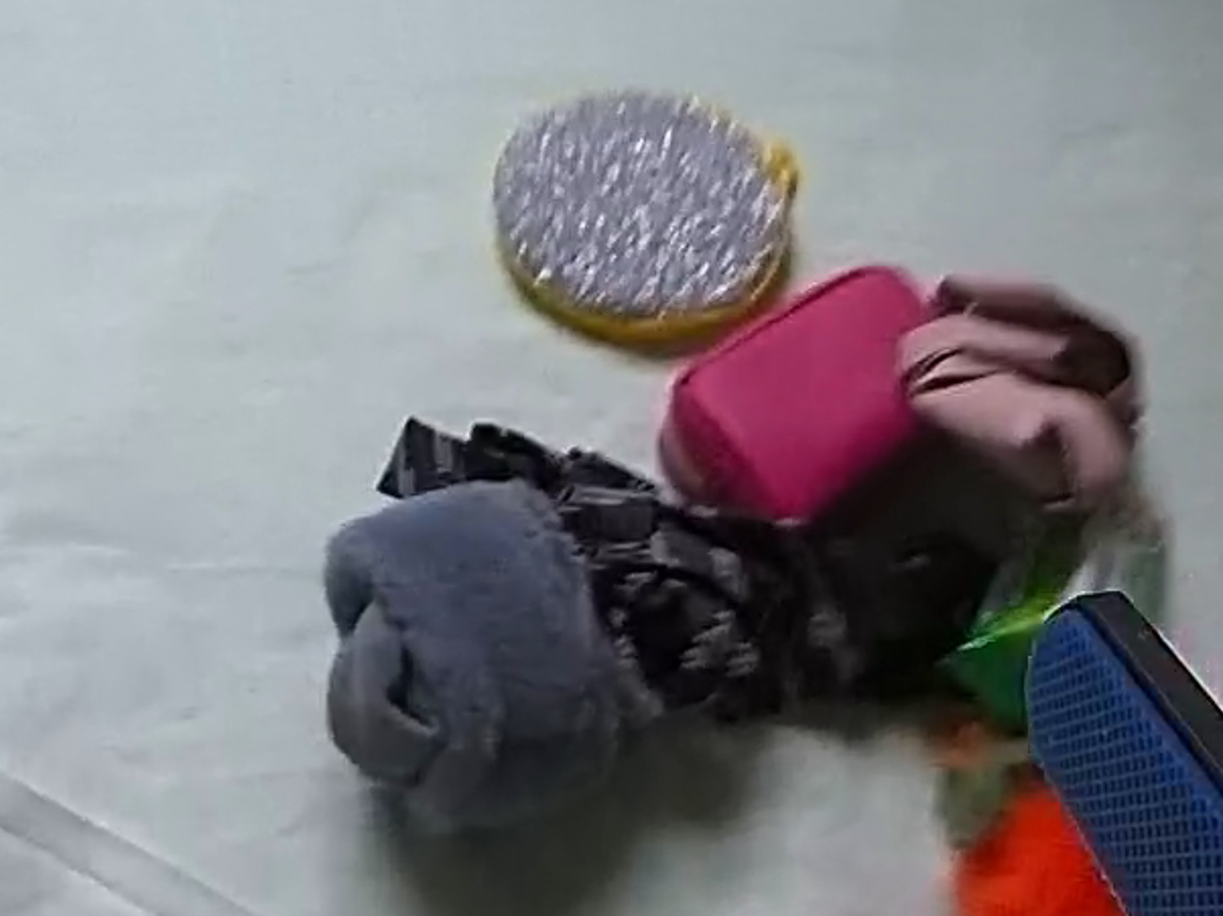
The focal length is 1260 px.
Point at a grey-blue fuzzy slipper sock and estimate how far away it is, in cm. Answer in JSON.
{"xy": [480, 699], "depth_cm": 26.8}
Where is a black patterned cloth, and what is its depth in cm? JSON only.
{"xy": [738, 616], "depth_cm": 31.9}
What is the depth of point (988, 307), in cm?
35.9
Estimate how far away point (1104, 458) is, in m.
0.327
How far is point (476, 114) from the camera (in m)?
0.467
